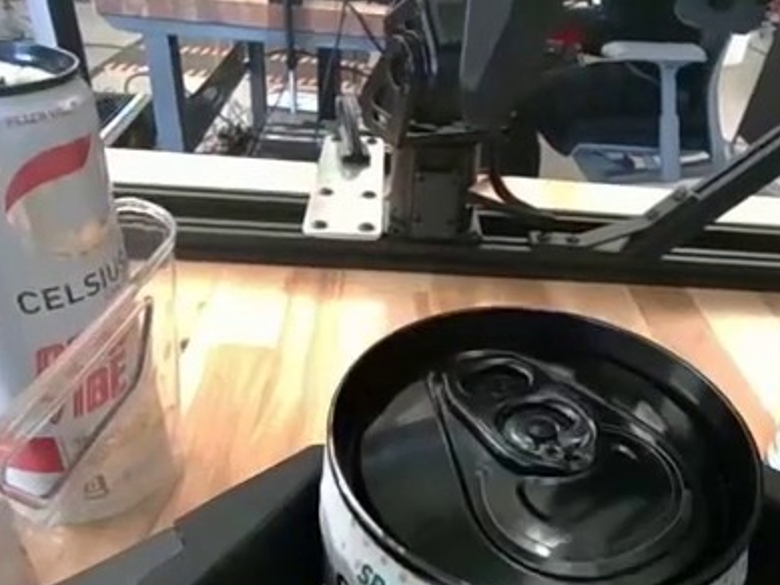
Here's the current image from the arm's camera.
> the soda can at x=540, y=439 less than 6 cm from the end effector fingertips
Yep
